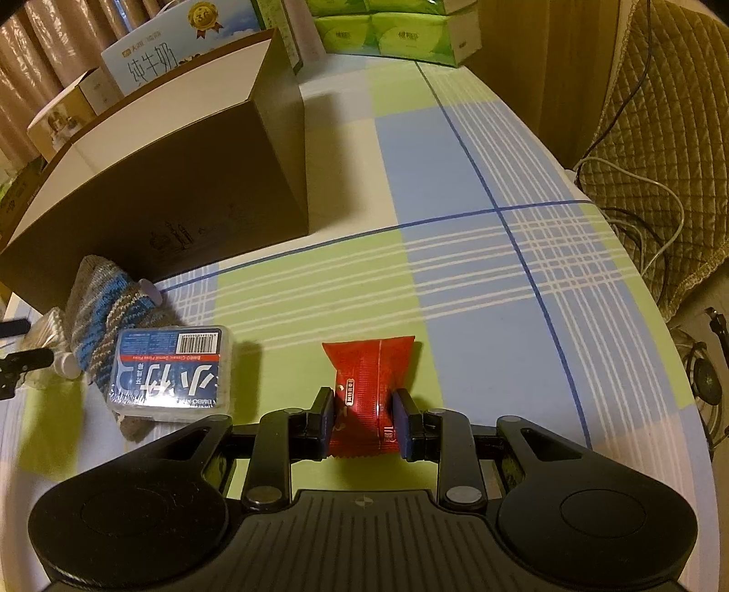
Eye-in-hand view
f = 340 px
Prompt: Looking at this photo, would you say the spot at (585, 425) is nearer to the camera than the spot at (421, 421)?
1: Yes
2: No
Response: 2

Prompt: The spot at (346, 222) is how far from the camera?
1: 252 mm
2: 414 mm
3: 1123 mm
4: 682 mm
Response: 1

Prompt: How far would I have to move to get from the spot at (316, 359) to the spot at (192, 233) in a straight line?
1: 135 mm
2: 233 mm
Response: 1

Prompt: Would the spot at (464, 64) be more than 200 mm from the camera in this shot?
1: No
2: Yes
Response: 2

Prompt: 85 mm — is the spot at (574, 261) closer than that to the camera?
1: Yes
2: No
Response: 2

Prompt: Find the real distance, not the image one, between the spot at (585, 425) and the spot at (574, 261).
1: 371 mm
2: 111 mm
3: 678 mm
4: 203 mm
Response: 2

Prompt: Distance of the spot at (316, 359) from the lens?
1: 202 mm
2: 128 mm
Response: 1

